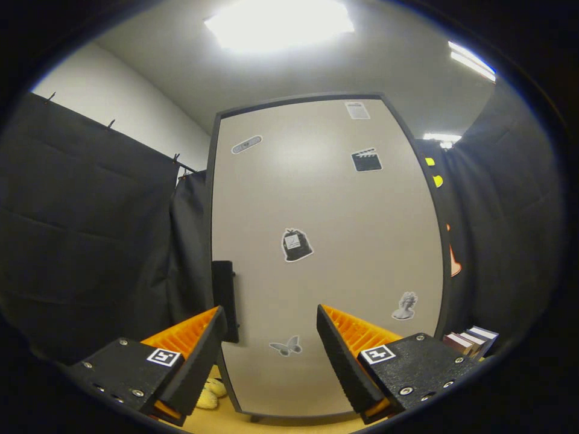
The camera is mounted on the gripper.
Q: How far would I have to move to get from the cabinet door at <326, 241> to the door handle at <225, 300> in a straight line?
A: 0.160 metres
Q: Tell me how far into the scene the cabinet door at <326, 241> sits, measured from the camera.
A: 0.241 metres
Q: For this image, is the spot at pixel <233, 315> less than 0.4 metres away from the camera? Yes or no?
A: yes
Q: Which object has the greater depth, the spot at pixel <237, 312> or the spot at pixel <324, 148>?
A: the spot at pixel <324, 148>
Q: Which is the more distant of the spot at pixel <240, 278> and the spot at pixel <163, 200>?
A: the spot at pixel <163, 200>
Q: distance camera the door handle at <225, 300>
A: 0.220 metres
